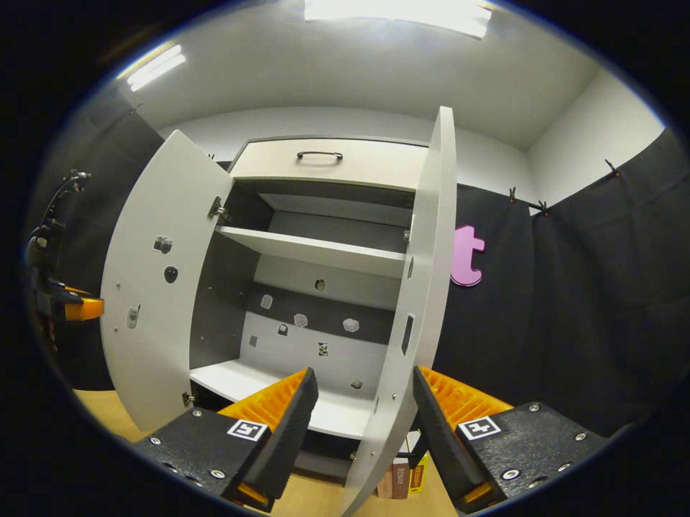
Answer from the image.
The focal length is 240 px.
For this image, is the camera closer to the spot at [374, 133] or not, when compared with the shoe cabinet at pixel [326, 161]?
No
